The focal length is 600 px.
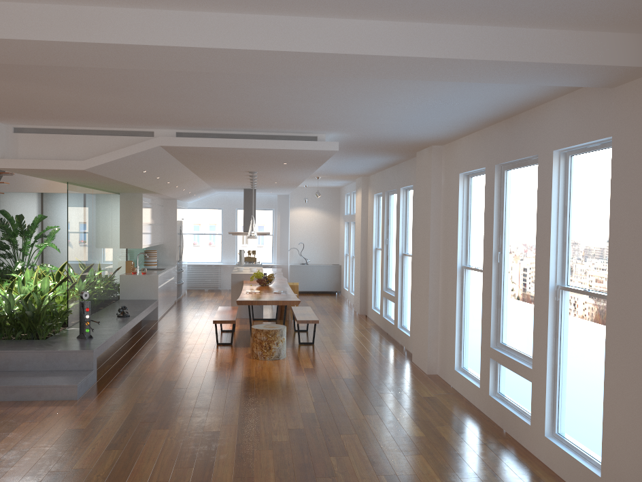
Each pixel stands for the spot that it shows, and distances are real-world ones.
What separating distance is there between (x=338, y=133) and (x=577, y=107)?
105 inches

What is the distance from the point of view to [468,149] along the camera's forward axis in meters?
6.22

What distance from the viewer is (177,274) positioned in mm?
13355

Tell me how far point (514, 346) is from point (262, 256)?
1141 cm

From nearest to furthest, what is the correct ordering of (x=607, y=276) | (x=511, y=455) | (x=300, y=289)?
(x=607, y=276)
(x=511, y=455)
(x=300, y=289)

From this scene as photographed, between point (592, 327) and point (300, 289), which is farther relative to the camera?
point (300, 289)

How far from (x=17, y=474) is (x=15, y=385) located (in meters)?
1.92

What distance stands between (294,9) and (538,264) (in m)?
2.82

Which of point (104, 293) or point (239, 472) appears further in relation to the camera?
point (104, 293)

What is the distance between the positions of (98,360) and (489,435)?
16.2ft

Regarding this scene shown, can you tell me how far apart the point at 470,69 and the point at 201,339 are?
6805mm

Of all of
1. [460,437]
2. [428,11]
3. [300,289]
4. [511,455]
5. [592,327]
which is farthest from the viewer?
[300,289]

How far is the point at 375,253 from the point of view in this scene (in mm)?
11226

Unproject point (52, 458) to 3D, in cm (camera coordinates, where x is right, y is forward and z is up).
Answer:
(-200, 445, -161)

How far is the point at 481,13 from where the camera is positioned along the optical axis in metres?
2.94

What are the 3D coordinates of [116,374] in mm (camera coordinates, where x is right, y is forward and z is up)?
(-2365, 6953, -1539)

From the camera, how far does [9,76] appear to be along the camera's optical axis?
3.97 metres

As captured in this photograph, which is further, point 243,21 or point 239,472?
point 239,472

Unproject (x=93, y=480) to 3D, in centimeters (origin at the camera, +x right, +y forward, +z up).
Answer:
(-155, 408, -163)

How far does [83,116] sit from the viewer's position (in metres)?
5.46

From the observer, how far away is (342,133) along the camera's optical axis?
20.4 feet

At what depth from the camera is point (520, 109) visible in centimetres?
486

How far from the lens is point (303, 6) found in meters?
2.88
